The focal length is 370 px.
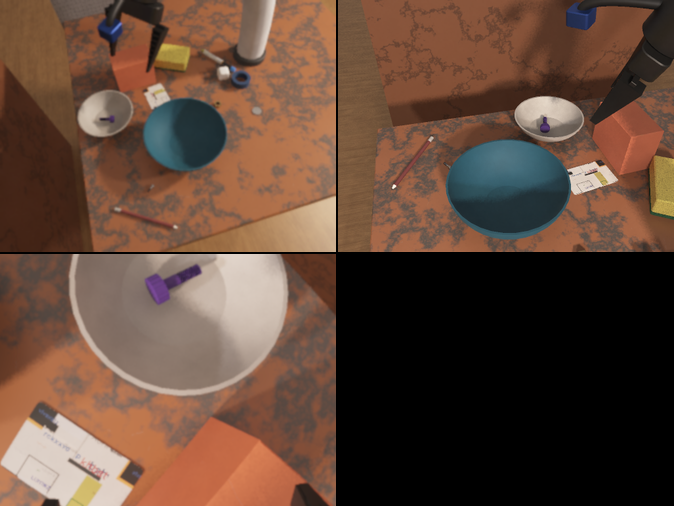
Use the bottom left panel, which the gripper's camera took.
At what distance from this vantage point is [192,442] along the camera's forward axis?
0.805 feet

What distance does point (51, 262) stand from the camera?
0.233m

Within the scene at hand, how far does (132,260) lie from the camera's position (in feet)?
0.779

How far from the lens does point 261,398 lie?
0.259 m

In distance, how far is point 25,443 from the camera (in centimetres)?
23.3
